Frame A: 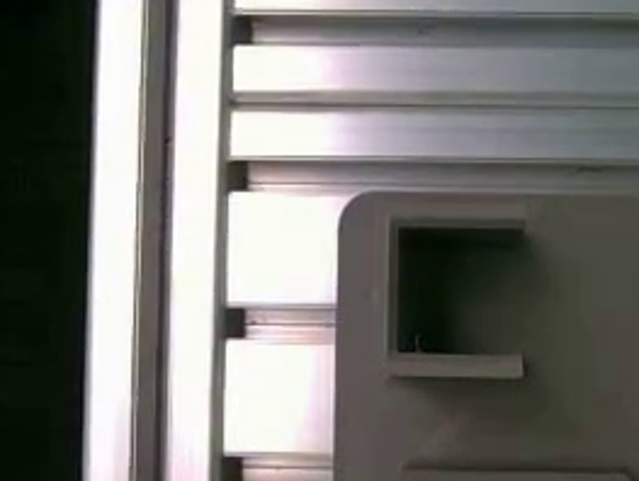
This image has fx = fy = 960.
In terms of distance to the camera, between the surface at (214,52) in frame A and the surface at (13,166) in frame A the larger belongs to the surface at (13,166) in frame A.
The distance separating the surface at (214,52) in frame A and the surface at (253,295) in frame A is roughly 2.6 inches.
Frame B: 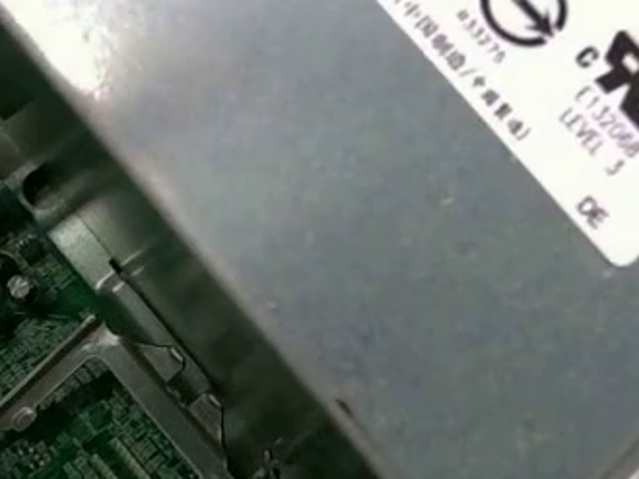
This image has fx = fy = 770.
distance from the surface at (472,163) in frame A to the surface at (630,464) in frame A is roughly 3.6 inches
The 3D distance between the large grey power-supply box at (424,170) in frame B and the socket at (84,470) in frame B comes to 5.9 inches.
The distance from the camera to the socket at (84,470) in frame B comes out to 6.8 inches.
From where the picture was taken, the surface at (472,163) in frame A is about 10.2 inches away.
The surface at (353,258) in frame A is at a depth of 10.1 inches.
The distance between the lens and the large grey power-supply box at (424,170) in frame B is 1.9 inches.
